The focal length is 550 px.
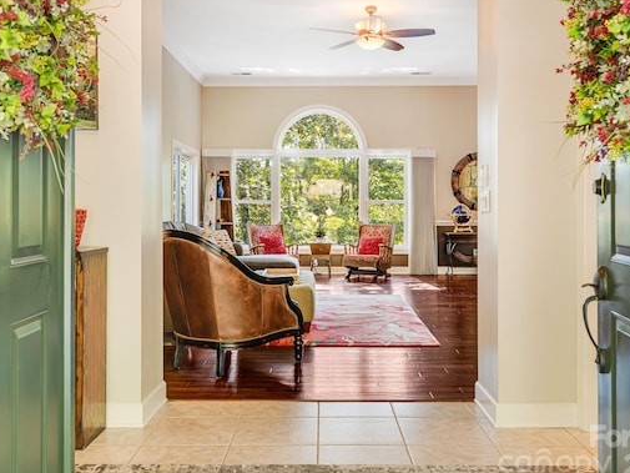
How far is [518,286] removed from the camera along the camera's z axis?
9.94 ft

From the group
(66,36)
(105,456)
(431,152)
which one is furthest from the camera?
(431,152)

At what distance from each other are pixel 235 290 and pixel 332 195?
656cm

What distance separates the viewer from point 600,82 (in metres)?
1.45

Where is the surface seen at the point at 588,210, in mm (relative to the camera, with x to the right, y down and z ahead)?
(1469, -141, 2964)

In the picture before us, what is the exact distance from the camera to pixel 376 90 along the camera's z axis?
9.95m

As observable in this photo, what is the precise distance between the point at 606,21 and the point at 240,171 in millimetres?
9110

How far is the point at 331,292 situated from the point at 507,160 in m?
5.19

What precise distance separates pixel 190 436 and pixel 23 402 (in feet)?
4.81

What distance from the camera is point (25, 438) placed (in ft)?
5.25

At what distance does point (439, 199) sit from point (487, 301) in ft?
23.5

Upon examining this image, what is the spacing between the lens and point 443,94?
9983 mm

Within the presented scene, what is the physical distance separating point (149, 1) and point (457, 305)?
518 centimetres

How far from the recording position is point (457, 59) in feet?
27.4

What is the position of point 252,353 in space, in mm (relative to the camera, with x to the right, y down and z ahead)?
(-523, 983, 4654)

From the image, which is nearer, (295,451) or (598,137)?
(598,137)

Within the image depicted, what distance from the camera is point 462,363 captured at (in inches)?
169

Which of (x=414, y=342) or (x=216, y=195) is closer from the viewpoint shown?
(x=414, y=342)

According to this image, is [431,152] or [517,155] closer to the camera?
[517,155]

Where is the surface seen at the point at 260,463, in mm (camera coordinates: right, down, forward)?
(-255, 1055, 2586)

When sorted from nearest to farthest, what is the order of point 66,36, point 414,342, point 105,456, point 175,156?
point 66,36
point 105,456
point 414,342
point 175,156

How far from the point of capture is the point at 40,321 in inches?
66.1

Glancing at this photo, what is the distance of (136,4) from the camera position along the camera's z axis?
3026 millimetres
